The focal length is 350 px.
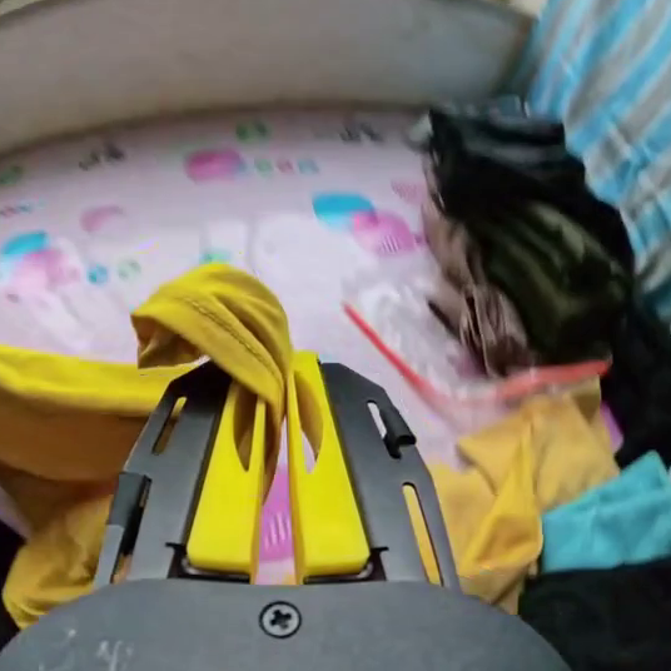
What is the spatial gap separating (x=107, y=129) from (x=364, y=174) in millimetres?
896

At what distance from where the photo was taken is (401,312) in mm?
733

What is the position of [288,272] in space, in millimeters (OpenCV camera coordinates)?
(-96, -133, 728)

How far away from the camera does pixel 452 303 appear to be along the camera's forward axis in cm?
70.3

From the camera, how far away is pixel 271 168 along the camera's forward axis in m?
0.903

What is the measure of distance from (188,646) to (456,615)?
42mm

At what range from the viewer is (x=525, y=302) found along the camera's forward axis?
0.700 metres

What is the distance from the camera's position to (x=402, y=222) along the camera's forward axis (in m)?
0.878

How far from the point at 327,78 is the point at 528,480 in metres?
1.279

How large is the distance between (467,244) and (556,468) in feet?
1.566

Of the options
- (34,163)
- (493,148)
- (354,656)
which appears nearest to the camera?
(354,656)

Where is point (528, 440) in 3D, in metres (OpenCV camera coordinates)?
(0.334, 0.171, 0.545)

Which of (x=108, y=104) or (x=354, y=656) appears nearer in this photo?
(x=354, y=656)

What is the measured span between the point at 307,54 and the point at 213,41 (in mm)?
307

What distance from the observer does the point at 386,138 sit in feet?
3.583

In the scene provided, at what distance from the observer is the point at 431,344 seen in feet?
2.322

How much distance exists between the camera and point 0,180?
74.4 centimetres

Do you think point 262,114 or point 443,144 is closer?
point 443,144

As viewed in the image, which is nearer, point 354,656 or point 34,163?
point 354,656

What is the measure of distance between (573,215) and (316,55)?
92.1 cm

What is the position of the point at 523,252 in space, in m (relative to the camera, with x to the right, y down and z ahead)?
(0.398, -0.172, 0.683)

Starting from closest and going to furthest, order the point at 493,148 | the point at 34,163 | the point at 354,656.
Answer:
the point at 354,656 → the point at 493,148 → the point at 34,163

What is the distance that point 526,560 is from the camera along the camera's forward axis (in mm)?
410
